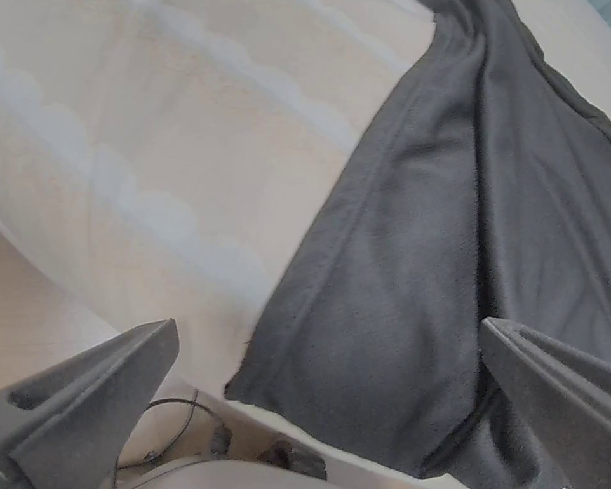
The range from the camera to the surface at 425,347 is 12.9 centimeters.
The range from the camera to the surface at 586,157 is 23.1 centimeters.
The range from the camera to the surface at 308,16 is 15.7 centimeters.
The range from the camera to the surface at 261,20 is 14.4 centimeters.
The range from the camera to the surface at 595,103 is 31.2 centimeters.
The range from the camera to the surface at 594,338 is 17.7 centimeters.
